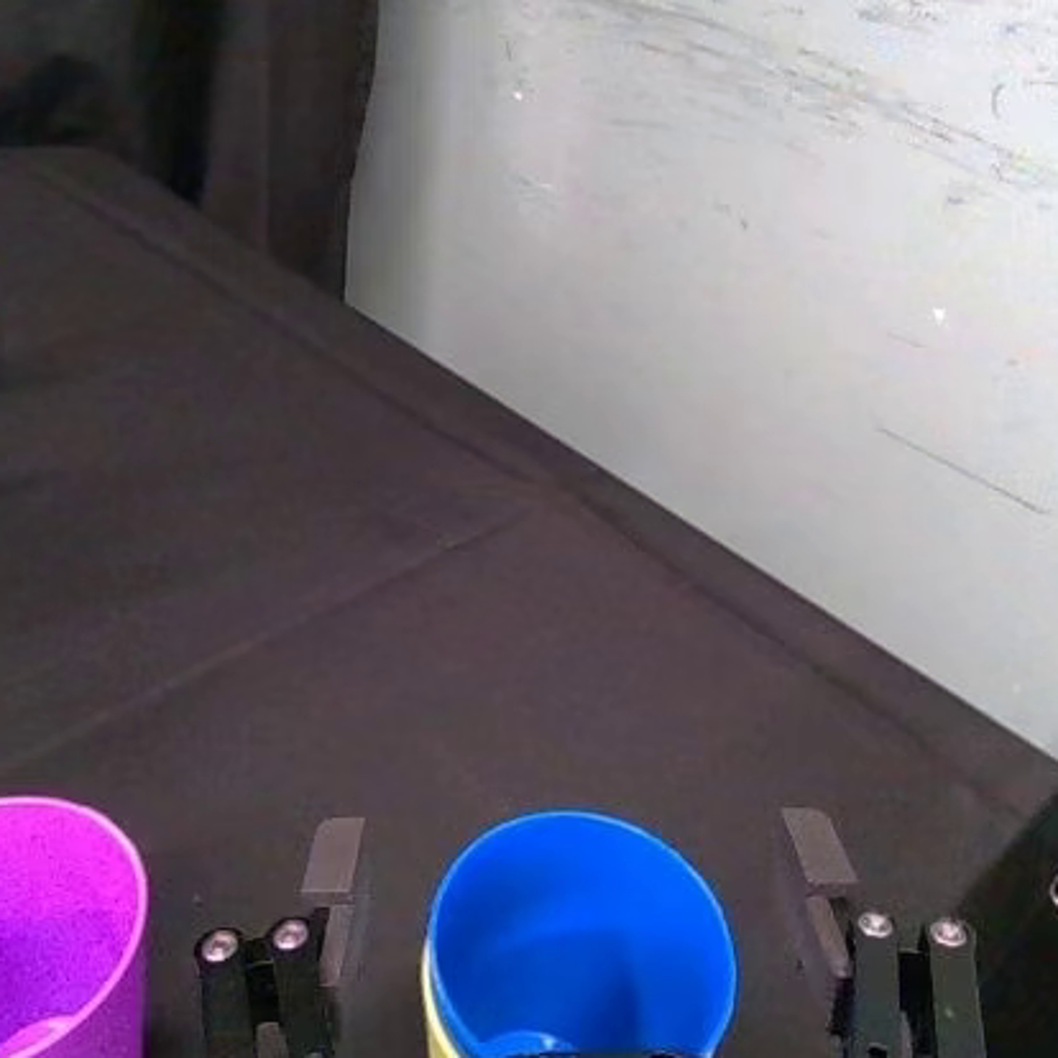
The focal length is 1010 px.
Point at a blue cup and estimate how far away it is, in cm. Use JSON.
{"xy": [576, 939], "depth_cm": 24.1}
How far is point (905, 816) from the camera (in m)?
0.357
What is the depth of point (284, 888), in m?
0.310
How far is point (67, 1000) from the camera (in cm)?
26.2
